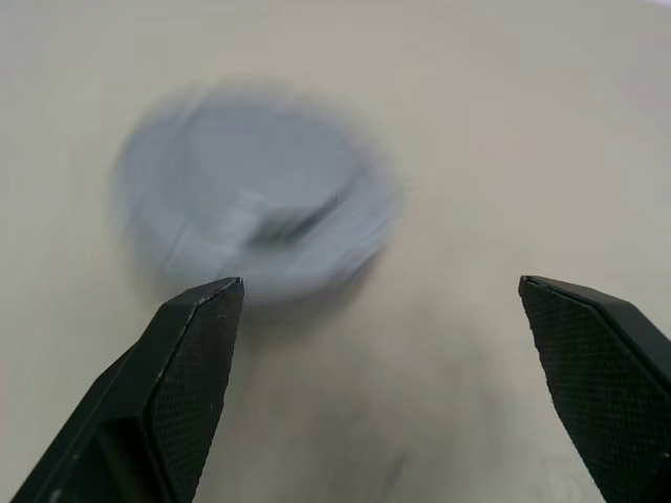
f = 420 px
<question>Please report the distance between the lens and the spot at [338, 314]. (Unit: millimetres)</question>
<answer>About 139 mm</answer>
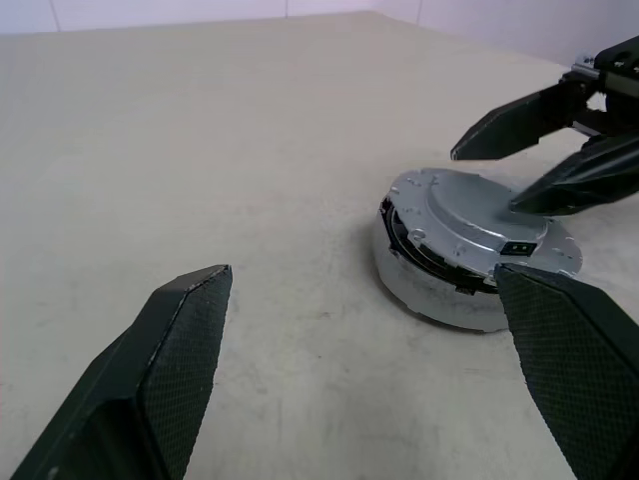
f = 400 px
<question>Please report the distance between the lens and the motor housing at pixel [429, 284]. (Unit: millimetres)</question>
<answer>About 172 mm</answer>
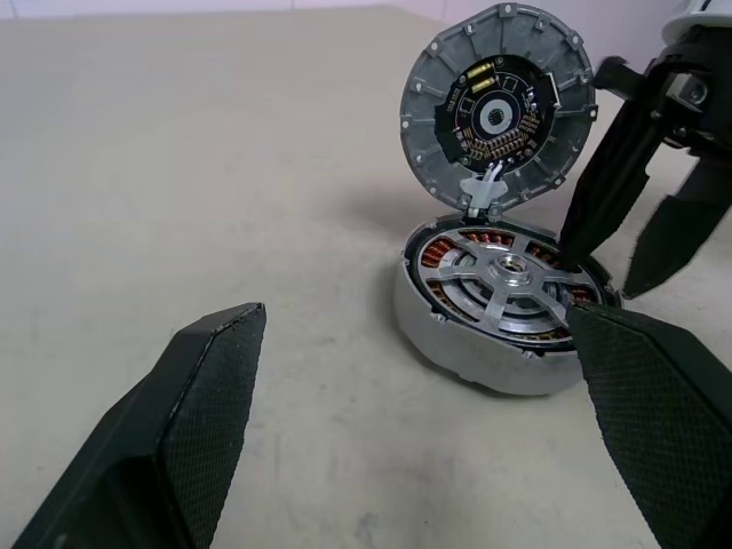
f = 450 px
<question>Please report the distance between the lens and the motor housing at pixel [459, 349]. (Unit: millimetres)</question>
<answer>About 175 mm</answer>
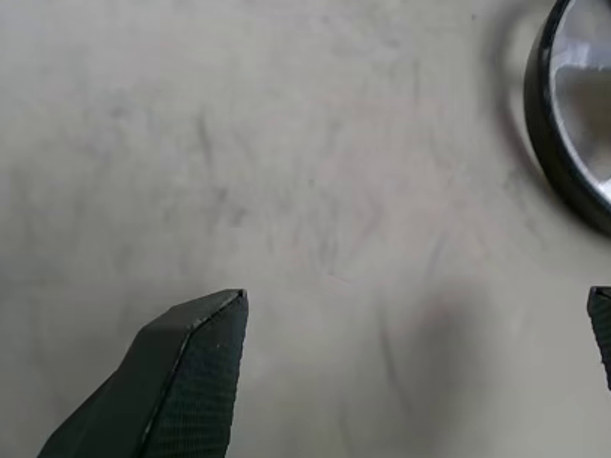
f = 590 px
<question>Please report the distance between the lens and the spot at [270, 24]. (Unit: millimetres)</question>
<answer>About 154 mm</answer>
